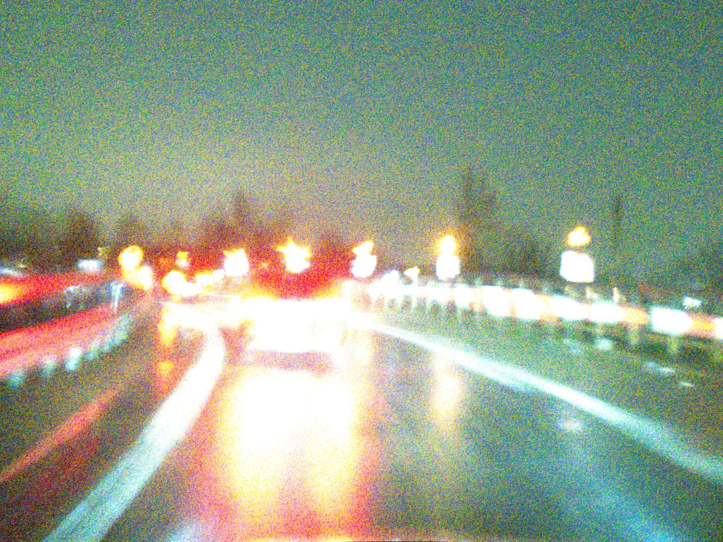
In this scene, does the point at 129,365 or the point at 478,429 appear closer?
the point at 478,429

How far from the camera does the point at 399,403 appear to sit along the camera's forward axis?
30.6 feet

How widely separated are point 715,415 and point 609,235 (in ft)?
27.4

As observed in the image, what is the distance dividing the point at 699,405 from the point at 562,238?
7904 mm

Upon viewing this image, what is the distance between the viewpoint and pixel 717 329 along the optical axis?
11139mm

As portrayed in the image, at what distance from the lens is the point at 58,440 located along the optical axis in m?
6.82

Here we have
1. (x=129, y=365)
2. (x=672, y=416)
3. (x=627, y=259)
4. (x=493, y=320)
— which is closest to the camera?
(x=672, y=416)

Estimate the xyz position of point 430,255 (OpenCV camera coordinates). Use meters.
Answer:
(2.35, -0.50, 24.61)

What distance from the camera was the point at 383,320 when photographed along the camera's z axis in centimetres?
3202

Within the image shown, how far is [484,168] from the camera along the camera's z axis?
24.1 metres

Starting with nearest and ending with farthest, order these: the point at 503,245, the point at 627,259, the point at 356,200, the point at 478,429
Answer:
the point at 478,429
the point at 627,259
the point at 503,245
the point at 356,200

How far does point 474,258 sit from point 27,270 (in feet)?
195

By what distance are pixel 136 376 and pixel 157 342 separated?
572 cm

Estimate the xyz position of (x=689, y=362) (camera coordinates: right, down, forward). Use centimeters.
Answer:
(540, 143, 1177)

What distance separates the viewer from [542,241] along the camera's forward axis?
55.7 feet

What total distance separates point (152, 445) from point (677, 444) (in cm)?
510

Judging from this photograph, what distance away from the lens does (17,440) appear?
6701mm

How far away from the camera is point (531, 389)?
10.3m

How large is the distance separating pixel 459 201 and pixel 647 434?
17430mm

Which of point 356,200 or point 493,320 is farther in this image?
point 356,200

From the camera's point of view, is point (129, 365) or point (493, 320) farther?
point (493, 320)

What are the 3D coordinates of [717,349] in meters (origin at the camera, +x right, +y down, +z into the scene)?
(5.52, 1.16, 11.10)

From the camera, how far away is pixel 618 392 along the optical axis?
10.1 m
